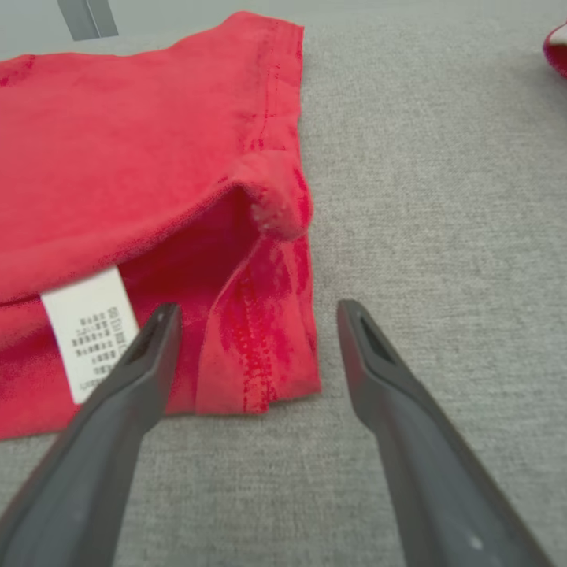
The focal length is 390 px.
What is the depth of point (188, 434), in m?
0.110
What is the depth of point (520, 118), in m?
0.175
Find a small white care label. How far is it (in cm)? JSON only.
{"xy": [87, 305], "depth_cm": 10.7}
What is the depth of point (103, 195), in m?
0.162
